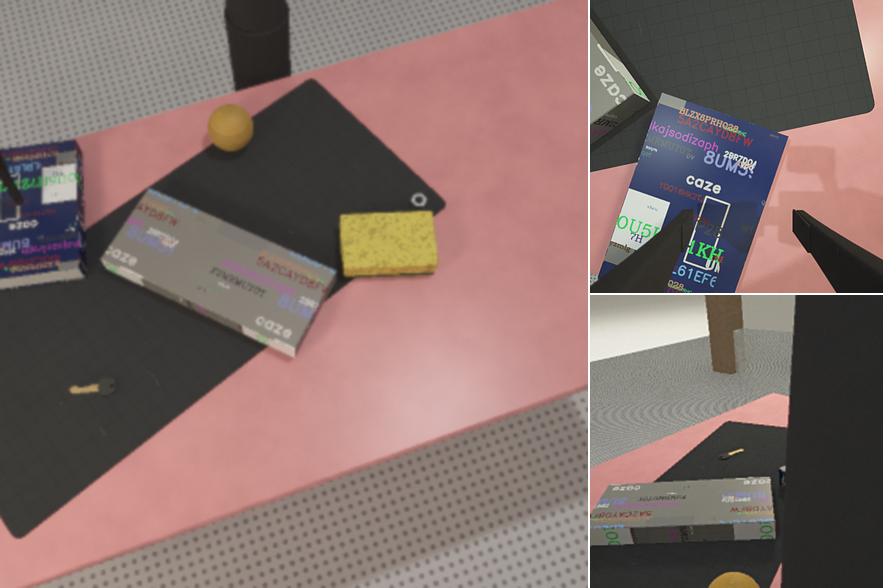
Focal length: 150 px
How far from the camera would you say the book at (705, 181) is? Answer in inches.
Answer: 5 inches
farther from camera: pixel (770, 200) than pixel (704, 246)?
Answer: Yes
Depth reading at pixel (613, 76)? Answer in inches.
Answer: 5 inches
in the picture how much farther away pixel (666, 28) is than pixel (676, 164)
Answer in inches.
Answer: 1 inch
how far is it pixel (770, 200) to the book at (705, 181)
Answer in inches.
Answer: 3 inches
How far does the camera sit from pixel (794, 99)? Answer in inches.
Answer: 7 inches
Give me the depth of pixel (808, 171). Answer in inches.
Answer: 7 inches
